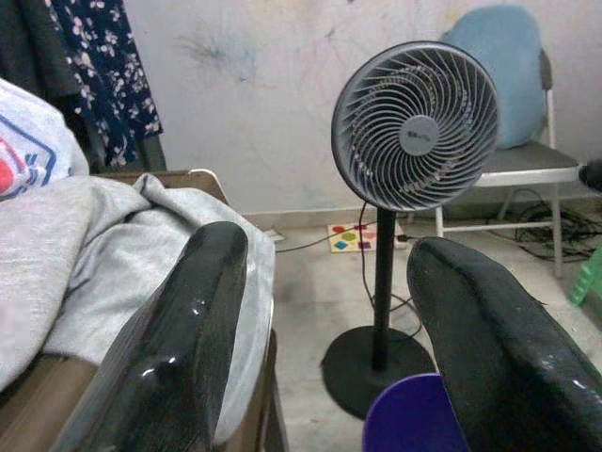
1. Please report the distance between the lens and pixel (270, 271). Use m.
0.371m
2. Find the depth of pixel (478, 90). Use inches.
23.1in
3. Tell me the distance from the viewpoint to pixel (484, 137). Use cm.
61.0cm
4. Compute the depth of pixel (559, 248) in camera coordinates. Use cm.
131.7cm
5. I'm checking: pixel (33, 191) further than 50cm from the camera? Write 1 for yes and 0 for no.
0
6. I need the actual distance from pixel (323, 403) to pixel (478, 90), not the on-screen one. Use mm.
790mm
